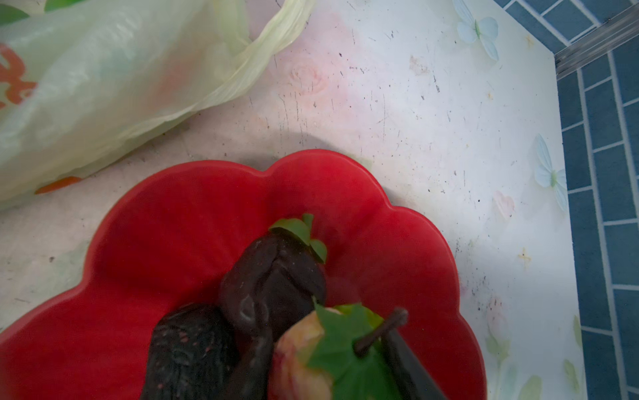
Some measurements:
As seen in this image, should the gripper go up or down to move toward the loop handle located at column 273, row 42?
Up.
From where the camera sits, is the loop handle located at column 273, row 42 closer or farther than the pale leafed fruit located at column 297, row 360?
Farther.
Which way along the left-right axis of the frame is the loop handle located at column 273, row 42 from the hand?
Left.
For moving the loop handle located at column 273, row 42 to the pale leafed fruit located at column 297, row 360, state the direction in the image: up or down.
Down.
